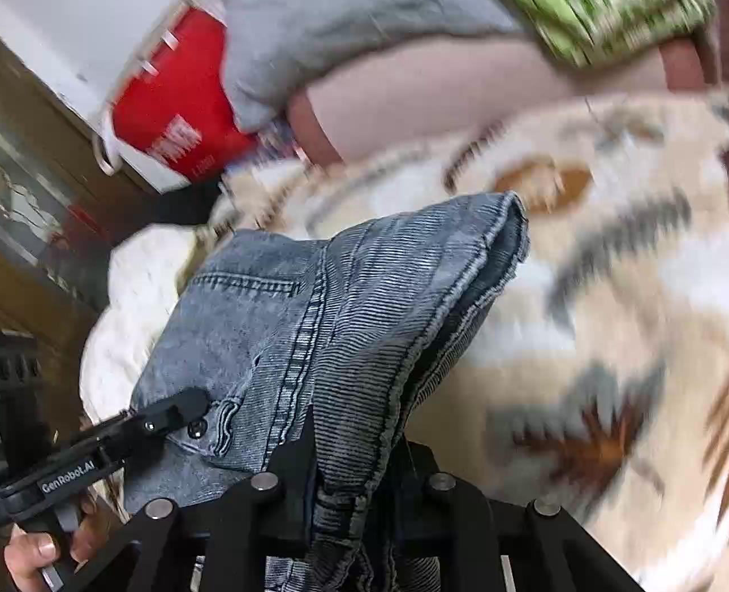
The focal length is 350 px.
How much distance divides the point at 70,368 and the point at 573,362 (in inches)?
54.10

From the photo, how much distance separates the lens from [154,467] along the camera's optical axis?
0.18 m

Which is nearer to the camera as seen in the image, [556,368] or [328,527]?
[328,527]

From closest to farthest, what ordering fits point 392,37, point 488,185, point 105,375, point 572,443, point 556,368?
1. point 572,443
2. point 556,368
3. point 488,185
4. point 392,37
5. point 105,375

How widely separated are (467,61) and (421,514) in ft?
1.87

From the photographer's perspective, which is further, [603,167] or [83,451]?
[603,167]

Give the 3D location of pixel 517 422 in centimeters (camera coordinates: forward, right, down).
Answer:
(21.7, 11.0, 8.7)

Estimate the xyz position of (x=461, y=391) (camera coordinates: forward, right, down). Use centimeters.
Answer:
(25.5, 7.6, 7.3)

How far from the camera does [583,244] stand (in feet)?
0.89

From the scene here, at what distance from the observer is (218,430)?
0.17 m

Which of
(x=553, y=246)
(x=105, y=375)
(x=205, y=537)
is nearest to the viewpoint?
(x=205, y=537)

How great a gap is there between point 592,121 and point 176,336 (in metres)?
0.54

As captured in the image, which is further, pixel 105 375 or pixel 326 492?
pixel 105 375

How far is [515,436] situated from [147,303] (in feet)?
2.20

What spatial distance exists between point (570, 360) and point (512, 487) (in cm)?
10.0

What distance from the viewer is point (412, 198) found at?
1.453 ft

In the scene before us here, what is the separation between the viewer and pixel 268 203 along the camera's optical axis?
64.0cm

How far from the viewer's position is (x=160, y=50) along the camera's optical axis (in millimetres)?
504

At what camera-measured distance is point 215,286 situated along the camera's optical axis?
0.22 meters

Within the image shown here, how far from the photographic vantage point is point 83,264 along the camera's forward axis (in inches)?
37.93

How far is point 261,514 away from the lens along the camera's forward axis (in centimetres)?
6.6

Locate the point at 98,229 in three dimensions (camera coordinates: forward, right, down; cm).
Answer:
(101.3, -99.3, -27.3)

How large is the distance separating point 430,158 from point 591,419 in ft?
1.37
